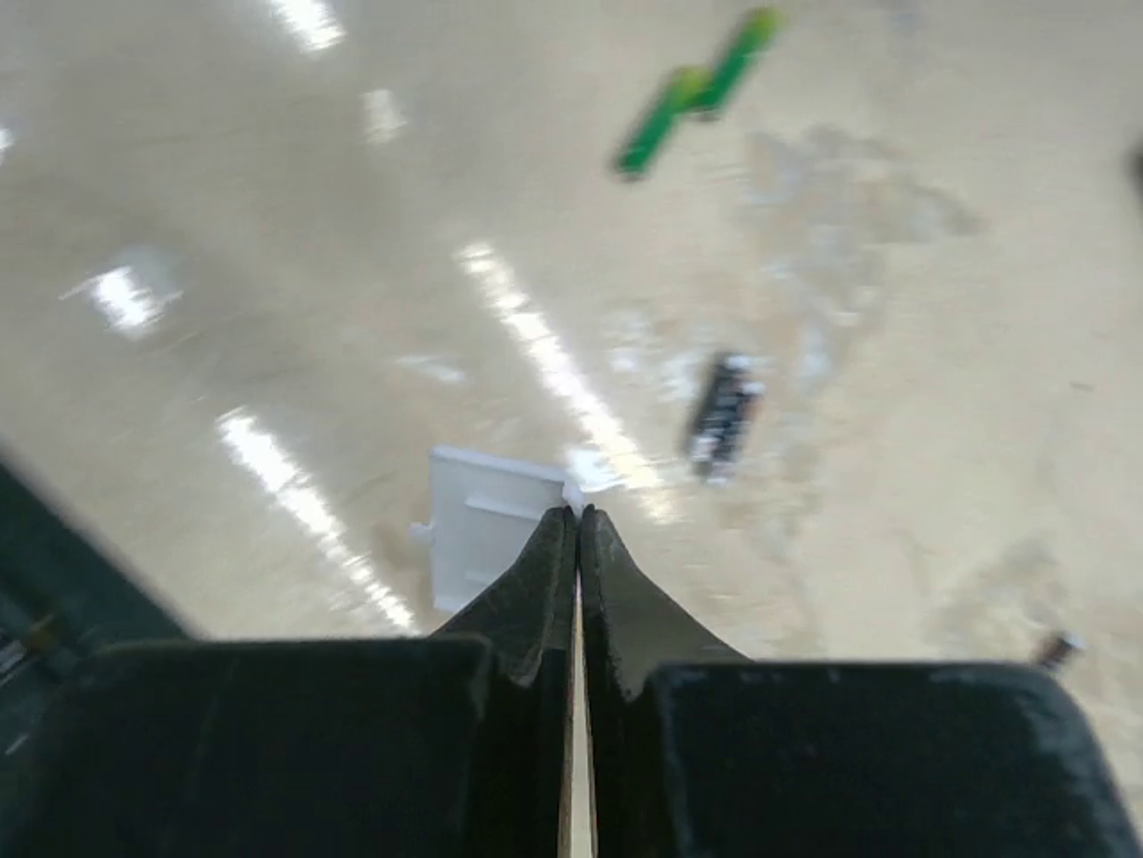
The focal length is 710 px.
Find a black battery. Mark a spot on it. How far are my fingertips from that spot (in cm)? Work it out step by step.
Where the fingertips would meet: pixel (579, 524), depth ≈ 14.9 cm
Black battery: pixel (724, 417), depth ≈ 26.7 cm
Forward = object depth - fingertip depth = 26.7 - 14.9 = 11.8 cm
Right of the fingertips ≈ 5.4 cm
Down from the fingertips ≈ -2.6 cm
Total distance = √(forward² + right² + down²) = √(11.8² + 5.4² + (-2.6)²) = 13.2 cm
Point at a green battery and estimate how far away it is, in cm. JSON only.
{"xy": [697, 86], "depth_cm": 24.6}
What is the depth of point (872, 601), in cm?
31.3
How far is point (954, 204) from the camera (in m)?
0.291
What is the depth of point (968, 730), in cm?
3.1
